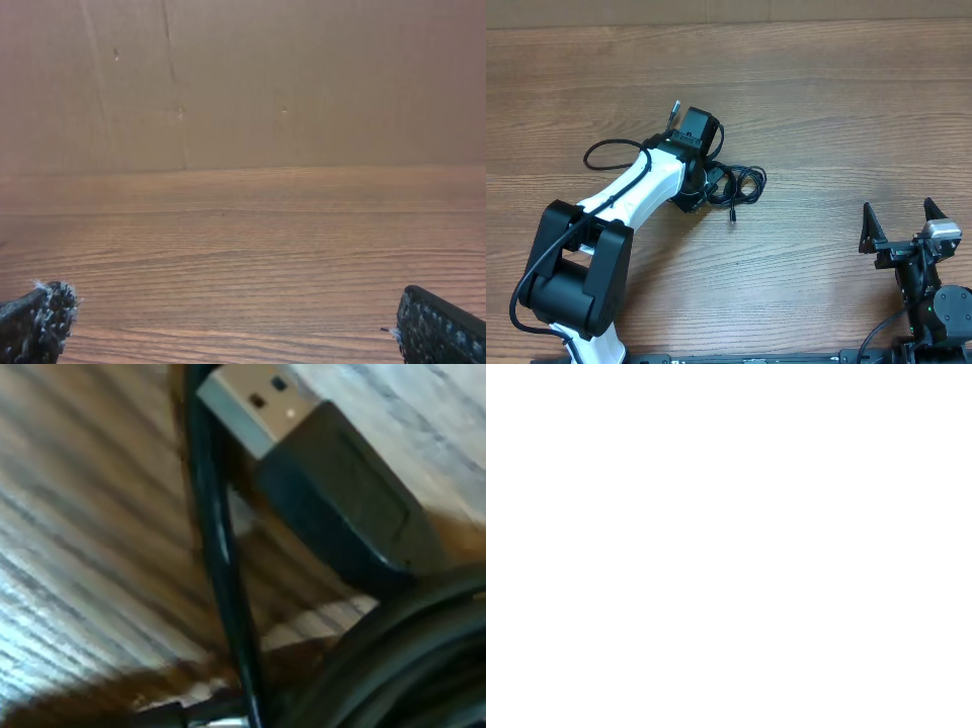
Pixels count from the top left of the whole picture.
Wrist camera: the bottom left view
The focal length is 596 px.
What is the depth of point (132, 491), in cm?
9.0
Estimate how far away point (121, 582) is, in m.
0.096
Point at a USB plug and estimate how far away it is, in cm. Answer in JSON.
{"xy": [315, 447], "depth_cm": 8.3}
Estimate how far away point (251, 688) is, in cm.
10.1
